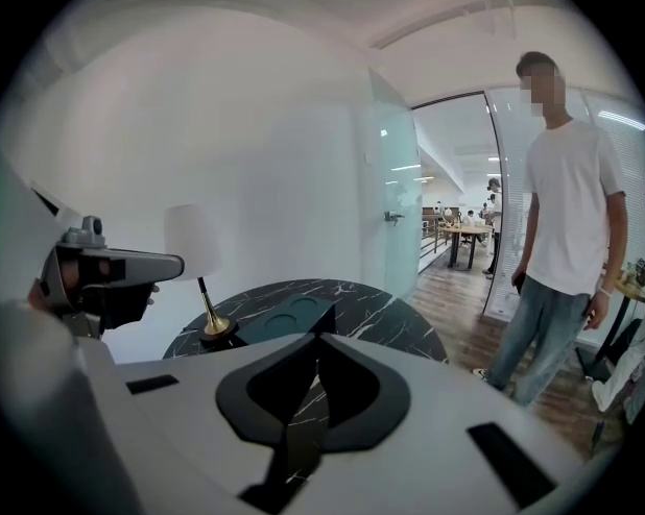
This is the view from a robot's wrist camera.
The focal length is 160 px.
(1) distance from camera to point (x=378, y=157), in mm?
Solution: 1128 mm, roughly.
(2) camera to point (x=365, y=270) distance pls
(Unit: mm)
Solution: Approximately 1227 mm.
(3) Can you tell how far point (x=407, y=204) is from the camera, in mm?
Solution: Close to 1330 mm.
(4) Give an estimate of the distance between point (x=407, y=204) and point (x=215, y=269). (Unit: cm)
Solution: I get 153.5 cm.
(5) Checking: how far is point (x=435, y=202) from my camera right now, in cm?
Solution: Maybe 264.5 cm.
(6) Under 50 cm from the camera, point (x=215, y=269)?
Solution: yes
